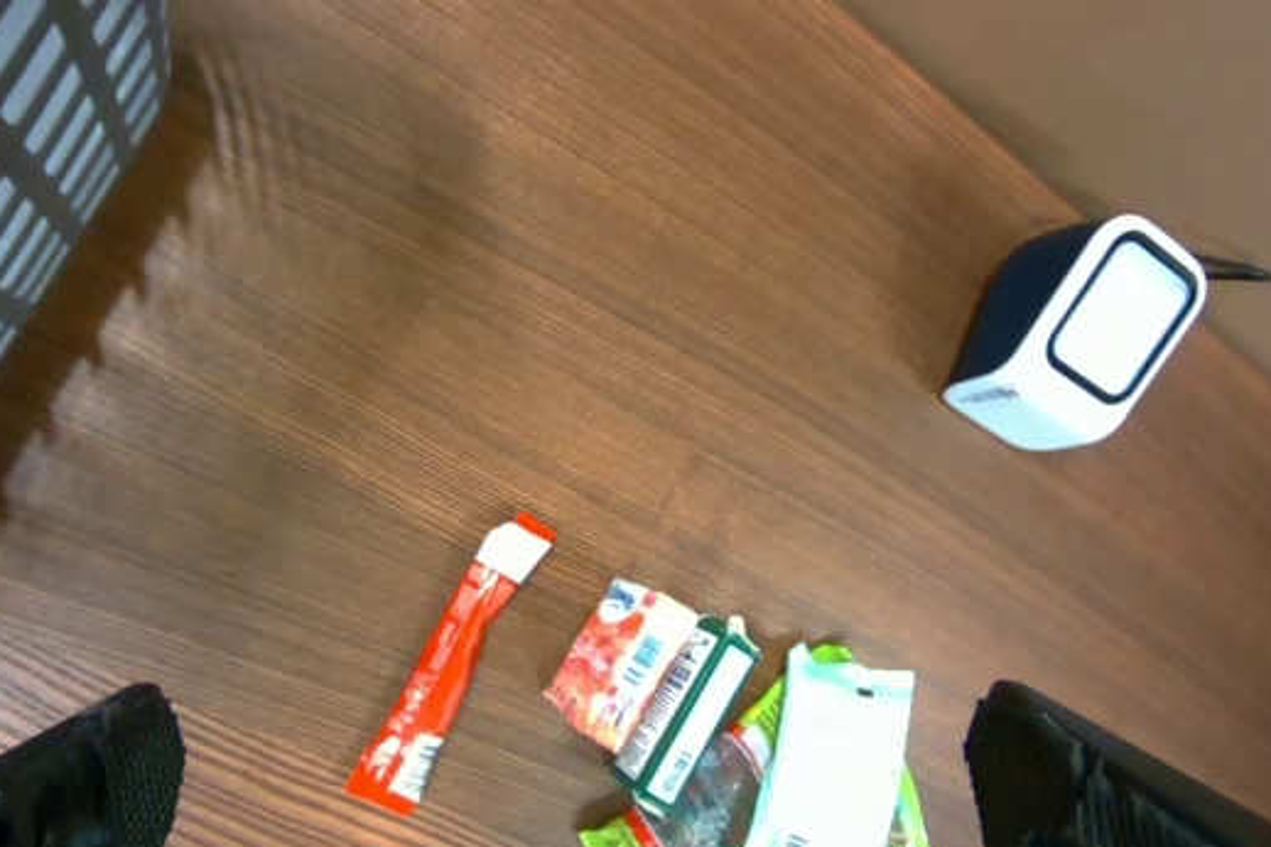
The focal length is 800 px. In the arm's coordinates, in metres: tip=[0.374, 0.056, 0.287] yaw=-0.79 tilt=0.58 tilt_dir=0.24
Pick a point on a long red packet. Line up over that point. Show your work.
Long red packet: at (388, 781)
Where the gripper would land: (372, 530)
Gap right in the picture: about 0.009 m
Gap up in the picture: about -0.117 m
Picture right, in the arm's axes = (cos(yaw), sin(yaw)) = (cos(-0.79), sin(-0.79)) = (0.704, -0.710)
Picture up, in the arm's axes = (-sin(yaw), cos(yaw)) = (0.710, 0.704)
Move = gap right * picture right + gap up * picture up = 0.009 * (0.704, -0.710) + (-0.117) * (0.710, 0.704) = (-0.077, -0.089) m
Goal = tip + move = (0.374, 0.056) + (-0.077, -0.089) = (0.297, -0.033) m
Distance to move = sqrt((-0.077)^2 + (-0.089)^2) = 0.118 m
Lined up before the move (within 0.02 m)? 0.118 >= 0.02, so no
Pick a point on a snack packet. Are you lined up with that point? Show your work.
Snack packet: at (629, 642)
Where the gripper would land: (372, 530)
Gap right in the picture: about 0.114 m
Gap up in the picture: about -0.050 m
Picture right, in the arm's axes = (cos(yaw), sin(yaw)) = (cos(-0.79), sin(-0.79)) = (0.704, -0.710)
Picture up, in the arm's axes = (-sin(yaw), cos(yaw)) = (0.710, 0.704)
Move = gap right * picture right + gap up * picture up = 0.114 * (0.704, -0.710) + (-0.050) * (0.710, 0.704) = (0.045, -0.116) m
Goal = tip + move = (0.374, 0.056) + (0.045, -0.116) = (0.419, -0.060) m
Distance to move = sqrt(0.045^2 + (-0.116)^2) = 0.124 m
Lined up (within 0.02 m)? 0.124 >= 0.02, so no
